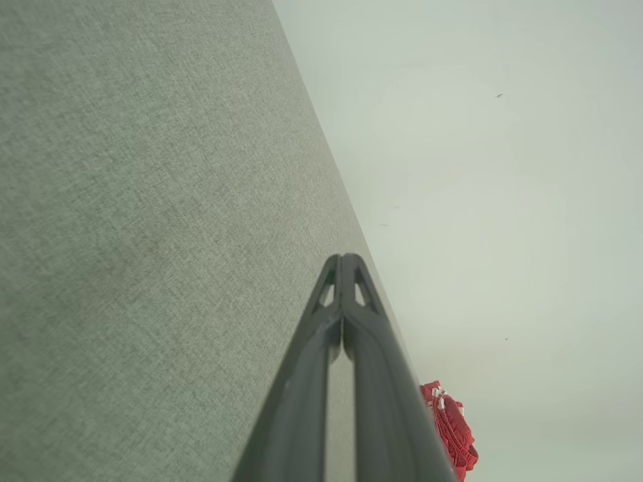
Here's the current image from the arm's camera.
Checking: how far is the spot at <60, 86> from my camera right now (centimetres)? A rough figure will do.
14 cm
Which is nearest the camera out of the spot at <21, 262> and the spot at <435, 16>?
the spot at <21, 262>
which is deeper the spot at <18, 32> or the spot at <501, 27>
the spot at <501, 27>
the spot at <615, 86> vs the spot at <526, 231>, which is further away
the spot at <526, 231>
For the log: distance between the spot at <18, 32> and the spot at <435, 16> (centimetres)? A rough figure will do.
54 cm
Estimate the real-world distance between the spot at <526, 231> and the spot at <501, 27>. In centimetres, please. A rough figure will do.
37 cm
